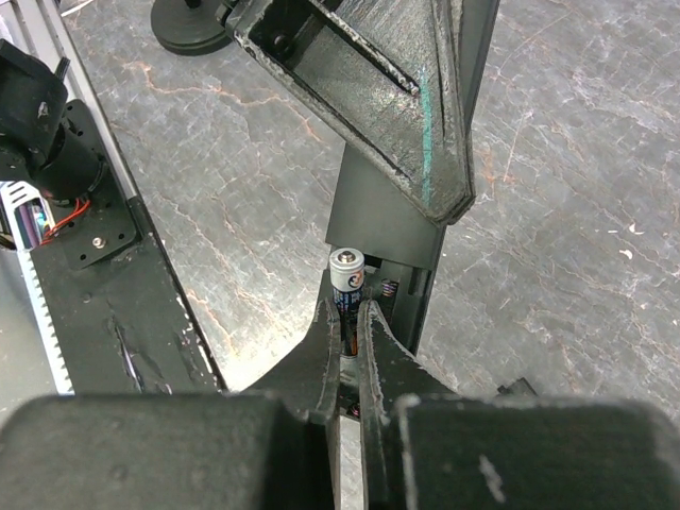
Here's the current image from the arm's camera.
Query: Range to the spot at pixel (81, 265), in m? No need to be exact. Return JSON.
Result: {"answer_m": 0.44}
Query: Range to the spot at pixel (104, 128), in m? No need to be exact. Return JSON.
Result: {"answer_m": 0.50}
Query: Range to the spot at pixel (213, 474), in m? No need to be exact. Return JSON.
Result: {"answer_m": 0.03}
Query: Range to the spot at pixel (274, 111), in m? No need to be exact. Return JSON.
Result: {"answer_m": 0.48}
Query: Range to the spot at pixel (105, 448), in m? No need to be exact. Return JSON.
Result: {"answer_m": 0.03}
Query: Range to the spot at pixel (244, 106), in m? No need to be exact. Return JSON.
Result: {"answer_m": 0.49}
